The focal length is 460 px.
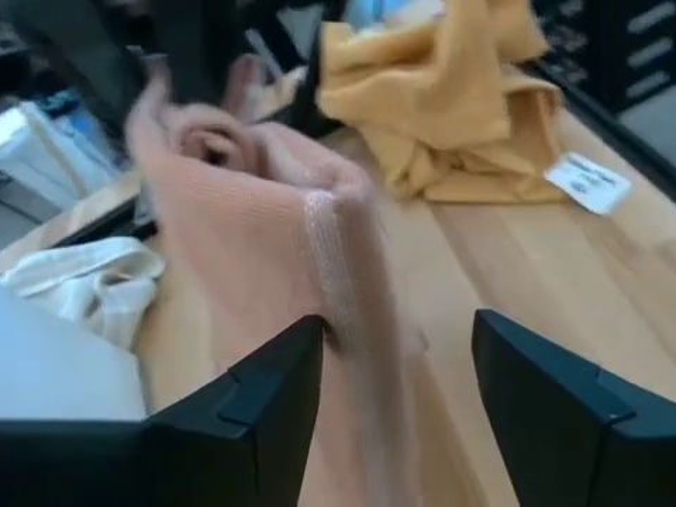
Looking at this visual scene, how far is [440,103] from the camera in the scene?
0.340m

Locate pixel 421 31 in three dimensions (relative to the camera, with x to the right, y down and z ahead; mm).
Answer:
(70, -185, 378)

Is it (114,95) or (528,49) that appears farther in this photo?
(528,49)

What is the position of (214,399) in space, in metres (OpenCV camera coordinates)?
(-0.018, 0.021, 0.065)

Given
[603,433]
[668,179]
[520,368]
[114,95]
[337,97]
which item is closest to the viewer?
[603,433]

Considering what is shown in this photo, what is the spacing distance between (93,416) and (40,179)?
2.270 meters

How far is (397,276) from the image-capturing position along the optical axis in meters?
0.358

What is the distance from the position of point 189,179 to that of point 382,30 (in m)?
0.341

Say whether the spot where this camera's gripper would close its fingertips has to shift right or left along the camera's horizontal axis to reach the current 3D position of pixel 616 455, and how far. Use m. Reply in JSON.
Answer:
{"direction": "right", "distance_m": 0.020}

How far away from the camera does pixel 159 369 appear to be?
0.417 m

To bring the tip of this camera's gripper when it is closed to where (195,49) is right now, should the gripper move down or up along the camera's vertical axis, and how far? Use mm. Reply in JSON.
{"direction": "up", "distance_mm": 93}

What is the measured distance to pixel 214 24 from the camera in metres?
0.179

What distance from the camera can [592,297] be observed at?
27.9 cm

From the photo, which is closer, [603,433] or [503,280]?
[603,433]

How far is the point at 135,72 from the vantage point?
0.547ft

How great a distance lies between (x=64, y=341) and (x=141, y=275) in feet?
0.468

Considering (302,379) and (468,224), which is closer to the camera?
(302,379)

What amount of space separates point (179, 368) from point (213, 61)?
1.001ft

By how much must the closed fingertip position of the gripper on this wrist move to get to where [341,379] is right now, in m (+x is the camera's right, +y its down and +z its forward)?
(-0.014, 0.013, 0.012)

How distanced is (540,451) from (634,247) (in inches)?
10.53

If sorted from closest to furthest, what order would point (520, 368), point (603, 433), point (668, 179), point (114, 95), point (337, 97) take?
point (603, 433) < point (520, 368) < point (114, 95) < point (668, 179) < point (337, 97)

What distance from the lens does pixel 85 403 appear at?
334 millimetres

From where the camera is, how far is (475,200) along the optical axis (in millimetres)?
362

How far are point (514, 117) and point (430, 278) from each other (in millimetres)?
145

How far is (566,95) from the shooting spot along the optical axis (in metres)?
0.387

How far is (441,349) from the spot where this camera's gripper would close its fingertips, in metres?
0.210

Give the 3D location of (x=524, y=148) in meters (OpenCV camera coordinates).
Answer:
(0.147, -0.082, 0.351)
